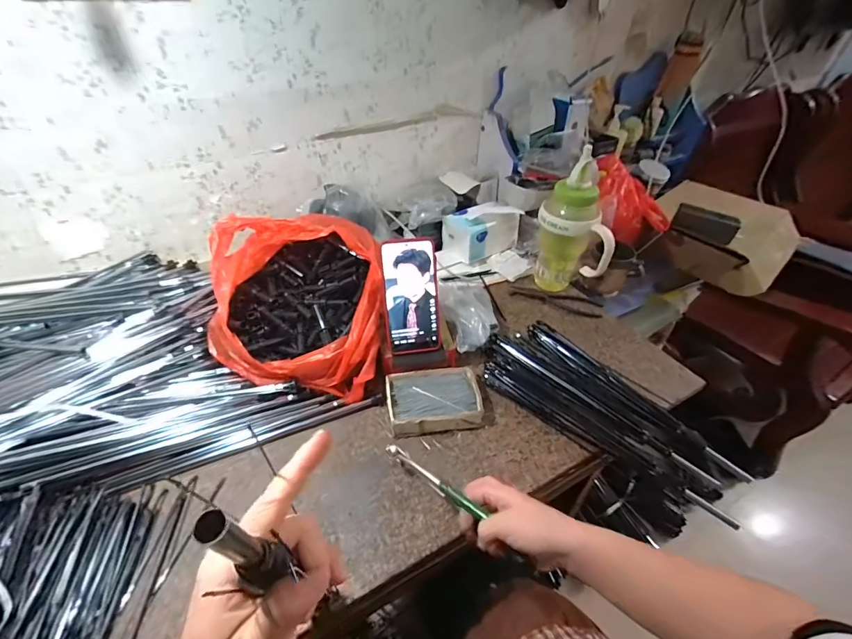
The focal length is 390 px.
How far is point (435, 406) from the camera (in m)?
0.544
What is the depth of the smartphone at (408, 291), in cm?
56.4
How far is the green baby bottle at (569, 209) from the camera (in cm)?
71.3
